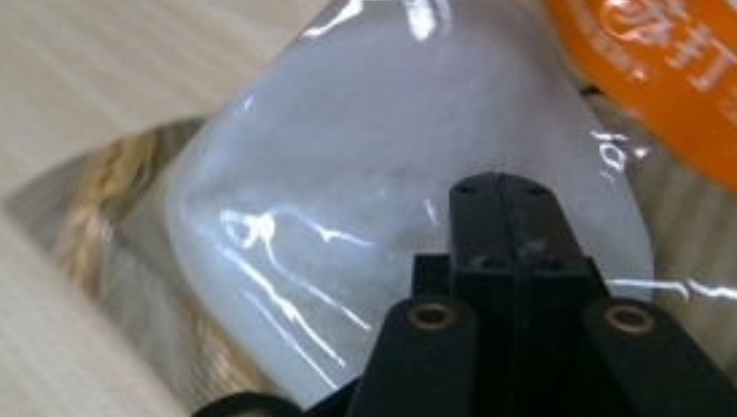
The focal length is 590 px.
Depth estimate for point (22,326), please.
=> Around 14.1 cm.
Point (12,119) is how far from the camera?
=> Around 16.0 cm.
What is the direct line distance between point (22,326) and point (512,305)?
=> Around 11.7 cm.
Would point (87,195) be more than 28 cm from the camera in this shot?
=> No.
